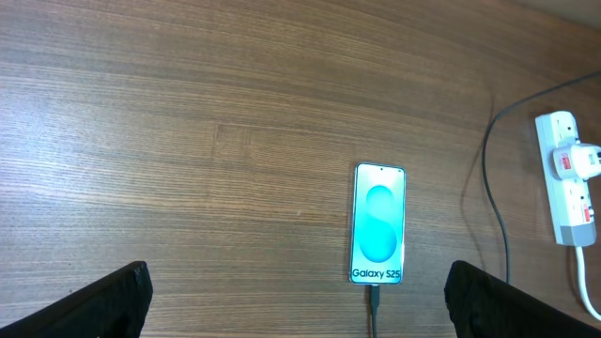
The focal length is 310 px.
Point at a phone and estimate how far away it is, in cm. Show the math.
Position in the image: (378, 201)
Opposite edges: (375, 283), (380, 164)
Size in the image = sqrt((380 - 375)^2 + (283 - 164)^2) = 119 px
Physical size ≈ 14.5 cm
Distance = focal length * physical size / size in the image = 310 * 14.5 / 119 = 37.8 cm
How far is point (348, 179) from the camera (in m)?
0.381
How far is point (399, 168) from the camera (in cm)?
39.3
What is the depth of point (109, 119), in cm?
31.4
